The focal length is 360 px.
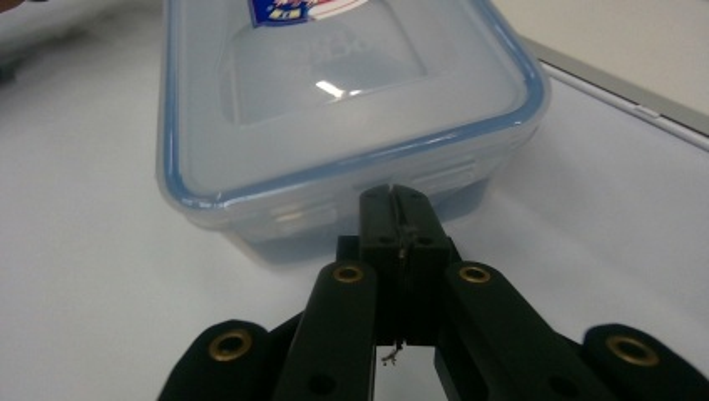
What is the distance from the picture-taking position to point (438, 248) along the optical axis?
0.262 ft

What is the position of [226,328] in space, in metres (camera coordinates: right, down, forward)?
(-0.023, 0.023, 0.065)

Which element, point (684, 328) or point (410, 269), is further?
point (684, 328)

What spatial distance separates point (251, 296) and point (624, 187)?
0.550ft

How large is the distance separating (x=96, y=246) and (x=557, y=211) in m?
0.215

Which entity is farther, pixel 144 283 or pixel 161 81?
pixel 161 81

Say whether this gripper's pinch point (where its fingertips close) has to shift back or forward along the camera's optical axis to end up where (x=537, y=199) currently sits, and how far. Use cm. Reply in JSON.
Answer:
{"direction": "forward", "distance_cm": 4.8}

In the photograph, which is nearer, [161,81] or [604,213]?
[604,213]

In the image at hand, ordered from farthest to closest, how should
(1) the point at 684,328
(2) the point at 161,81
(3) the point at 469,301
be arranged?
(2) the point at 161,81 > (1) the point at 684,328 > (3) the point at 469,301

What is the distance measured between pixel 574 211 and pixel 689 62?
9.7 centimetres

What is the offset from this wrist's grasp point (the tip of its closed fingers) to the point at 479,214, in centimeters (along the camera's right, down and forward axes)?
(4.7, 0.0, 4.9)

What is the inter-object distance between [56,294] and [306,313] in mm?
163

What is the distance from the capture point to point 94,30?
271 mm

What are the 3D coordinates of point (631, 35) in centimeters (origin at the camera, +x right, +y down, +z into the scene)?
(14.3, -8.5, 18.6)

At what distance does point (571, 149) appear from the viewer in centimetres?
17.1

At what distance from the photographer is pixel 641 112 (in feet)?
0.562

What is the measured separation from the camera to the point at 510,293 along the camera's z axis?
7.0cm

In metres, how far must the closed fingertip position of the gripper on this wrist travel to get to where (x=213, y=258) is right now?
0.091

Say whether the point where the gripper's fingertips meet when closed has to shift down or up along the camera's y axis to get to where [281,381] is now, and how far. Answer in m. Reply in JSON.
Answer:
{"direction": "down", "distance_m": 0.019}

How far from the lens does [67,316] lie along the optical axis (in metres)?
0.159

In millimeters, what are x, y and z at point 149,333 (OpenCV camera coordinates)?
(-85, 55, 150)

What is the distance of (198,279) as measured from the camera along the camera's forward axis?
159 millimetres

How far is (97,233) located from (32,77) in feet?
0.521

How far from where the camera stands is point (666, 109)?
6.51 inches

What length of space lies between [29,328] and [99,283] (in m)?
0.032

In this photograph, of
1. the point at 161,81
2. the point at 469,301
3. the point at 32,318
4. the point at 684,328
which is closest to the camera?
the point at 469,301

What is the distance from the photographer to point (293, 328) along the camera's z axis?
7.0 cm
